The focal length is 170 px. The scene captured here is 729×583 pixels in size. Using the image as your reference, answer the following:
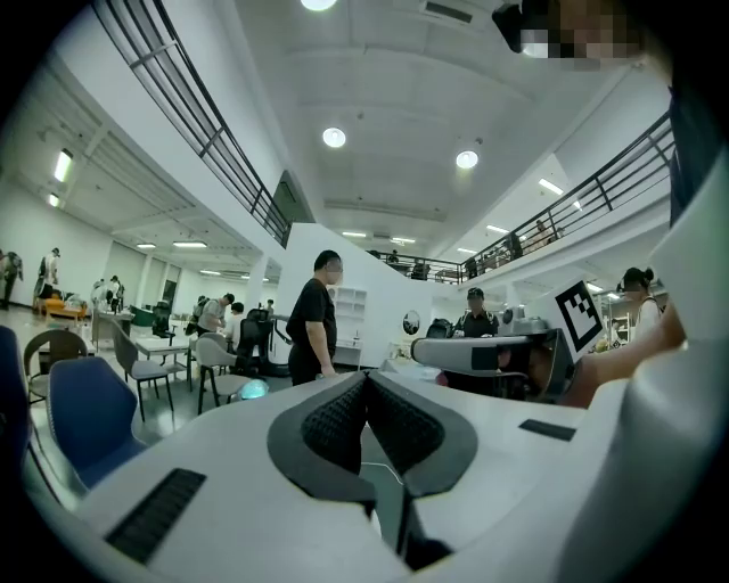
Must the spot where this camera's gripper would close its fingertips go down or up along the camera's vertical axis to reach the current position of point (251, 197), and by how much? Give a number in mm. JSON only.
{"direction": "up", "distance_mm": 2136}

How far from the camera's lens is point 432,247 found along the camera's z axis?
30.392 ft

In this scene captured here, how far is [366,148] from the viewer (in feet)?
14.029

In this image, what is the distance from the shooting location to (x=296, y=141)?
3.650 metres

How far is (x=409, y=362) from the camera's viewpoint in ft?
6.640

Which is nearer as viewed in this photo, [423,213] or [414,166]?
[414,166]

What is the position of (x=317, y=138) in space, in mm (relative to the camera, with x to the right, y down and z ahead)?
(-1438, -4472, 3931)

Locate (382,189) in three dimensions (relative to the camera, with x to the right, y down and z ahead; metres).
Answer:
(0.579, -3.856, 5.919)

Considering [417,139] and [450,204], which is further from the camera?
[450,204]

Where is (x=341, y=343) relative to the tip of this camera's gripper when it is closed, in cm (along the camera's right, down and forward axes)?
(-64.0, 122.2, 402.6)

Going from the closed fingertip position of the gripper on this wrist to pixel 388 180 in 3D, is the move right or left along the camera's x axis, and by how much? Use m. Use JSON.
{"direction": "right", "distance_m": 0.779}

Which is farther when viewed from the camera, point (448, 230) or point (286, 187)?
point (448, 230)

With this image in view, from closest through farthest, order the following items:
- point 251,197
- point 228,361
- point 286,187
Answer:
point 228,361
point 251,197
point 286,187

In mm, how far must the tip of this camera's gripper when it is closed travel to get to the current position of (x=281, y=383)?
3502

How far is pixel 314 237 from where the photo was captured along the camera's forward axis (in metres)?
4.752

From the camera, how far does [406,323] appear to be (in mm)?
4646

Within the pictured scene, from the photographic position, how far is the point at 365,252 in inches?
191.38

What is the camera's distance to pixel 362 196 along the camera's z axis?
6.406 meters

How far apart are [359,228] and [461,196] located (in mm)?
5026

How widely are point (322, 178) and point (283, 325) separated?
538.4 cm

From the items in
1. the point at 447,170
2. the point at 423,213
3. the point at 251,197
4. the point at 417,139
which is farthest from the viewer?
the point at 423,213

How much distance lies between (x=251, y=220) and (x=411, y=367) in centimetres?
385.0

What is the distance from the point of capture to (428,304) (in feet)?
16.044

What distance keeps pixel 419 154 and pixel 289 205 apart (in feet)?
18.460

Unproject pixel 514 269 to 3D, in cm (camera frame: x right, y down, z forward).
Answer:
(398.7, -61.2, 381.7)

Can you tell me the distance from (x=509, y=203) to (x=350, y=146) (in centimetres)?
589.6

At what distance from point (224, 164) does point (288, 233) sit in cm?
299.7
